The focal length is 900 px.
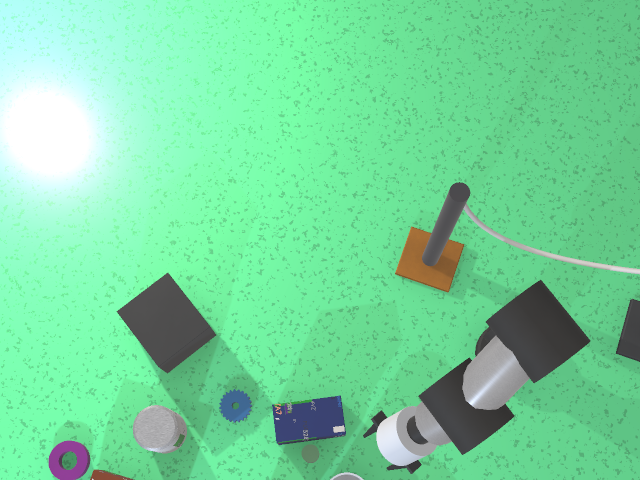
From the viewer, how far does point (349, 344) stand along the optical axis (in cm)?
162.1

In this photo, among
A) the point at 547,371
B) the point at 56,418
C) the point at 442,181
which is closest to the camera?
the point at 547,371

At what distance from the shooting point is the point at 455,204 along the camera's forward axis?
1.288 metres

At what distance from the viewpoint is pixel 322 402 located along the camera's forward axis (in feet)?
4.973

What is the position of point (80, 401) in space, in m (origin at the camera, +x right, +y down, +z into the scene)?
(-0.424, 0.286, 1.597)

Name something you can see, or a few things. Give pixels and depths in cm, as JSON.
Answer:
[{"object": "box", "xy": [308, 420], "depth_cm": 150.8}]

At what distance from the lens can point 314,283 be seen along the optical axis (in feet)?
5.416

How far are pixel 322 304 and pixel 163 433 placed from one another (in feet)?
1.207

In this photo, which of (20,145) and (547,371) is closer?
(547,371)

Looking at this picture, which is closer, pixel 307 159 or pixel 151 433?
pixel 151 433

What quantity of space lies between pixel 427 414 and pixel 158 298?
0.573m

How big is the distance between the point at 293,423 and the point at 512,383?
20.17 inches

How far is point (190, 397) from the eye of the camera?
5.241 ft

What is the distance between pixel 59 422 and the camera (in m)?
1.588

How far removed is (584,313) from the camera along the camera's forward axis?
1633 mm

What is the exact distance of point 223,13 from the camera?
1.799m

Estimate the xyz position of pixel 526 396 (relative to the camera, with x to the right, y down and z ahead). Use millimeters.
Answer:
(365, 277, 1594)

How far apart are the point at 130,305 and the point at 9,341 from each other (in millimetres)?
256
